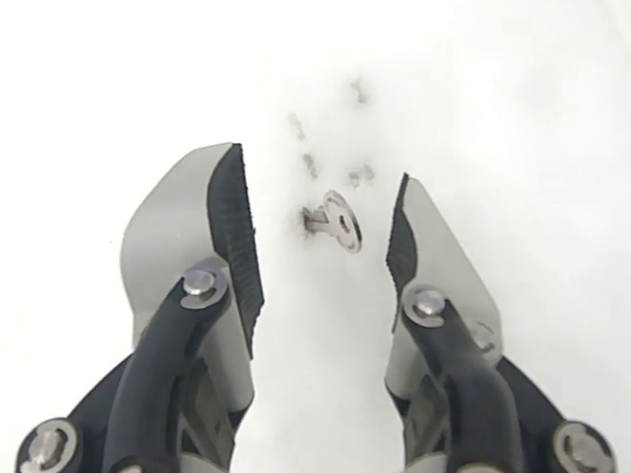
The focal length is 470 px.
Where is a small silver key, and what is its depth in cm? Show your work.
Location: (335, 221)
Opposite edges: (318, 205), (353, 253)
Span in pixels = √((353 - 318)² + (253 - 205)²) = 59 px
True span ≈ 2.1 cm
Distance from the camera = focal length · true span / span in pixels = 470 · 2.1 / 59 = 16.7 cm
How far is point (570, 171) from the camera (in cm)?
14.4
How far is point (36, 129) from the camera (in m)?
0.192
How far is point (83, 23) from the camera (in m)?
0.183
